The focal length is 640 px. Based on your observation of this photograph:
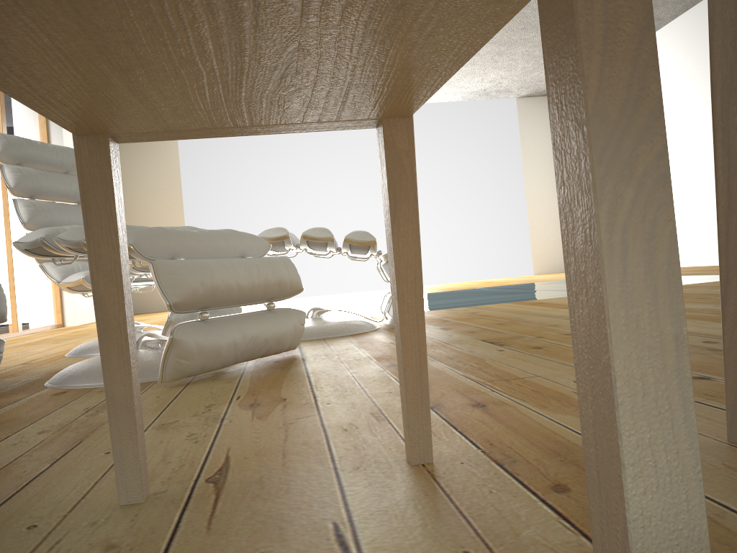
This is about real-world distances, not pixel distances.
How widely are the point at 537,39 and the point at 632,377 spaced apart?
6810 mm

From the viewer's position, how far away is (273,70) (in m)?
0.50

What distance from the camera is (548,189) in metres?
8.79

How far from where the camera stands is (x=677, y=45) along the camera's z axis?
6291mm

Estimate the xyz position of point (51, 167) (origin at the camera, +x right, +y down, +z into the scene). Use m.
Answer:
(-1.46, -0.41, 2.94)

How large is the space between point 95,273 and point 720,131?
674 mm

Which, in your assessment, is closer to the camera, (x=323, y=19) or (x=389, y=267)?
(x=323, y=19)

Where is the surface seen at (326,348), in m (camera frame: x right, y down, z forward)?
(-0.13, 0.29, 2.01)

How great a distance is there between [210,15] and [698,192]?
21.9ft

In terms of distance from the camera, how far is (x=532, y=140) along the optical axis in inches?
346

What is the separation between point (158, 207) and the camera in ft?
26.5

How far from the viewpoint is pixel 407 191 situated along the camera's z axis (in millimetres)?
701

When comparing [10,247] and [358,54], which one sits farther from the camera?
[10,247]

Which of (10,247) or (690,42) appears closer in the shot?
(10,247)

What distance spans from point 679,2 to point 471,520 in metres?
6.53

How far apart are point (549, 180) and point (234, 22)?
8.83 meters

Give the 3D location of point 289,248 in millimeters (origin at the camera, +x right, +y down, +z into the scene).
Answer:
(-302, -36, 2442)

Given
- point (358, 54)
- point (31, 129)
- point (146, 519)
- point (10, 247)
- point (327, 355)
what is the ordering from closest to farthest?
1. point (358, 54)
2. point (146, 519)
3. point (327, 355)
4. point (10, 247)
5. point (31, 129)

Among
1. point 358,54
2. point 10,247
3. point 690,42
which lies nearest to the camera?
point 358,54

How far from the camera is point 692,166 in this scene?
246 inches

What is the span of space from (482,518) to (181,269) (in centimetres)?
112

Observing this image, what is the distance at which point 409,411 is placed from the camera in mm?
720

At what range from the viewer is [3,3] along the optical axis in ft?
1.15
